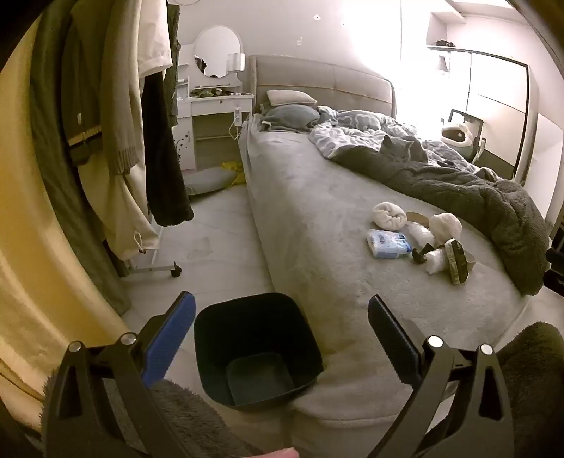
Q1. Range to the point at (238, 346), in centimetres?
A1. about 51.5 cm

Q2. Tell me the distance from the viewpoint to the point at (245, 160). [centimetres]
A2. about 133.2 cm

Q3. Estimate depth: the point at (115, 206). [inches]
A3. about 17.4 in

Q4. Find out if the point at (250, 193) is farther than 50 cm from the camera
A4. yes

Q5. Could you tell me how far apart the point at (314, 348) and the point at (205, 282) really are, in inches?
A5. about 22.9 in

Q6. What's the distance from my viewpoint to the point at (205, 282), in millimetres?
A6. about 812 mm

